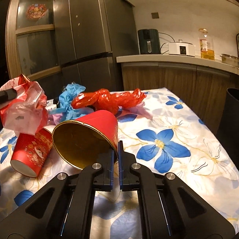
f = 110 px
The red twisted bag at [108, 100] or the smaller red cup at [31, 152], which one's closer? Use a full sentence.
In the depth comparison of the smaller red cup at [31, 152] and the red twisted bag at [108, 100], the closer one is the smaller red cup.
Next: the larger red cup at [87, 136] or the flowered tablecloth at [181, 129], which is closer to the camera? Use a full sentence.
Comparing the larger red cup at [87, 136] with the flowered tablecloth at [181, 129], the nearer to the camera is the larger red cup.
Which sits closer to the camera, the blue crumpled bag at [71, 103] or pixel [105, 176], in this frame? Use a full sentence.
Comparing how far the blue crumpled bag at [71, 103] and pixel [105, 176] are from the camera, the nearer is pixel [105, 176].
Can you tell how far pixel [160, 150] is from the camera in centimeters? Use a full sentence.
Pixel [160, 150] appears at a camera distance of 16.9 centimeters.
Work out which of pixel [48, 41] and pixel [211, 105] is closer to the camera. Use a full sentence.
Checking pixel [48, 41] against pixel [211, 105], the one with less depth is pixel [211, 105].
the depth at pixel [102, 173] in centimeters? Use a full sentence.
In camera coordinates, pixel [102, 173] has a depth of 7.7 centimeters.
